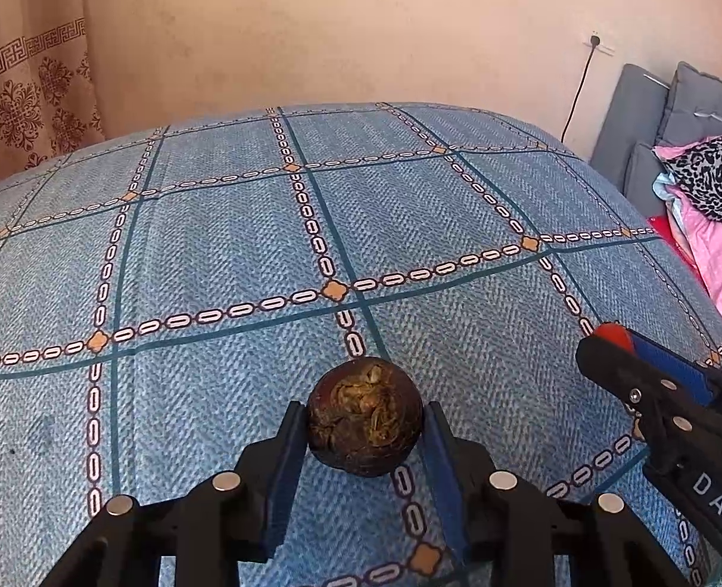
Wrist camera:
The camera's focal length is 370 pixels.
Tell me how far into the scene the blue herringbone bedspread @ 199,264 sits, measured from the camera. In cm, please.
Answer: about 18.8 cm
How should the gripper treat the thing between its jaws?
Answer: Hold it firmly enough that it doesn't roll out, but gently enough not to crush it.
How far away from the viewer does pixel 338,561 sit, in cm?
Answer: about 10.3 cm
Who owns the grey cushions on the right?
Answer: I can't tell from the photo who owns them.
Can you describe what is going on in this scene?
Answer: A black gripper is holding a dark, round, fruit-like object between its two jaws, above a surface covered in blue patterned fabric. Behind it are a plain pale wall with a plugged-in cable and a patterned curtain on the left. Grey cushions and a pile of colourful cloth are on the right.
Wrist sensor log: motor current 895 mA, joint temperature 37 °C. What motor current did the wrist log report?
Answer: The log reported a motor current of 895 mA.
